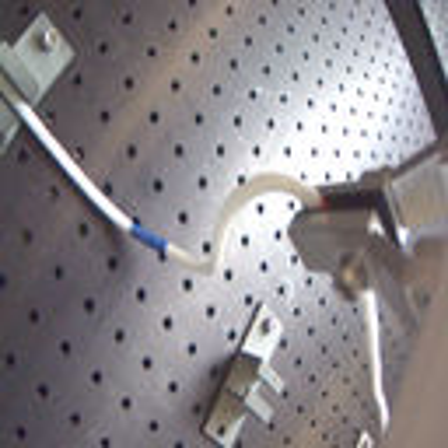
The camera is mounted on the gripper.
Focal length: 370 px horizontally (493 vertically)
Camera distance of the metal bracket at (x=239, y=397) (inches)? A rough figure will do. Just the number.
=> 10
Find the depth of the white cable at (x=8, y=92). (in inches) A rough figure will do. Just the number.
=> 7
